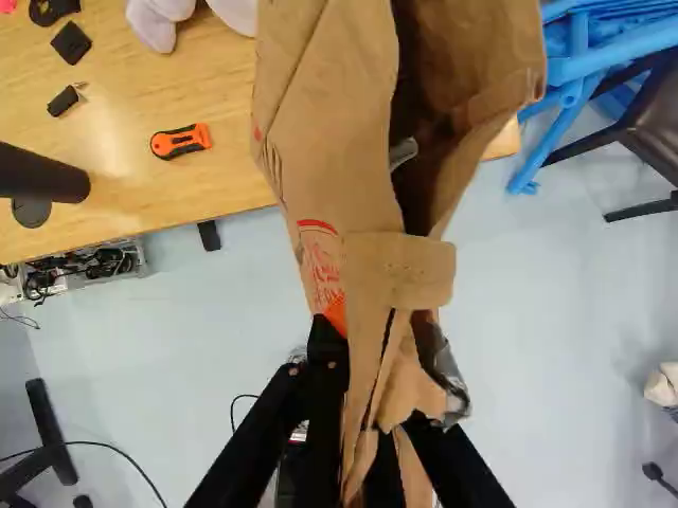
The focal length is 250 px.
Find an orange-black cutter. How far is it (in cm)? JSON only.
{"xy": [181, 141], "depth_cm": 45.0}
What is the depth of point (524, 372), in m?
1.22
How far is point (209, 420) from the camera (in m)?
1.24
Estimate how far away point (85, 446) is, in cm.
125.0
